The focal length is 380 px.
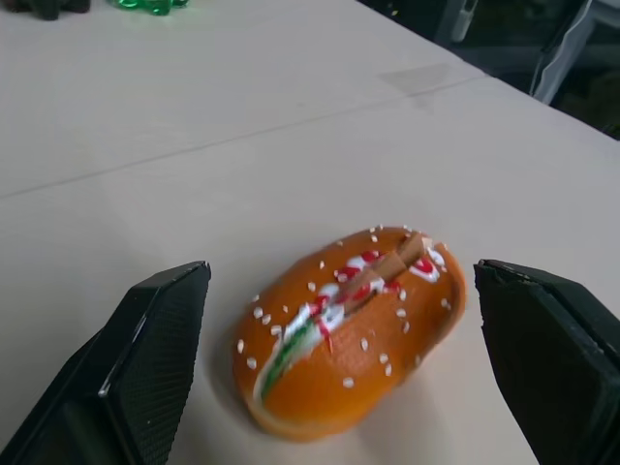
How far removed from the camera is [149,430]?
0.06 m

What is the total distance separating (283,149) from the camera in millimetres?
227

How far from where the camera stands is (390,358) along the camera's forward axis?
0.367 feet

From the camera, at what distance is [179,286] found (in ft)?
0.27

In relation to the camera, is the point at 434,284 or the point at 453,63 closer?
the point at 434,284

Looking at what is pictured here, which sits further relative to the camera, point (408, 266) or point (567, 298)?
point (408, 266)

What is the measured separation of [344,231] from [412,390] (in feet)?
0.25

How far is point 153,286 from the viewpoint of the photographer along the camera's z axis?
0.07 meters

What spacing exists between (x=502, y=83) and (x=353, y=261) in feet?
1.07

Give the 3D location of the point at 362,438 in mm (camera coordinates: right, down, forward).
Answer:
(17, 63, 116)

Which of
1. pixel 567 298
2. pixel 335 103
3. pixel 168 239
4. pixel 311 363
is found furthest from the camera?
pixel 335 103

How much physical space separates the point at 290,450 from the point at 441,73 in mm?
353

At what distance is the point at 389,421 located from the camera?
0.391 feet

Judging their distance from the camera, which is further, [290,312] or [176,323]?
[290,312]

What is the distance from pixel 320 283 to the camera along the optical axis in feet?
0.40

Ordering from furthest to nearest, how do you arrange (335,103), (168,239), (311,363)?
(335,103) → (168,239) → (311,363)

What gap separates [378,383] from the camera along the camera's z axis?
0.11 meters

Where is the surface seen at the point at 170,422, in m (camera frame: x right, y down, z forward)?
(-0.026, 0.036, 0.071)

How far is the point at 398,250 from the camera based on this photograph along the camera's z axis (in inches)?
5.06

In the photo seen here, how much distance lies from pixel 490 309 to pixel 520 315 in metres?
0.01

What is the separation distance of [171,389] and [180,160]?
0.16 meters

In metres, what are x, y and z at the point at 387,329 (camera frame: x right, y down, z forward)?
(0.025, 0.029, 0.114)

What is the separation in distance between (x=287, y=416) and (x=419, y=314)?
0.05m
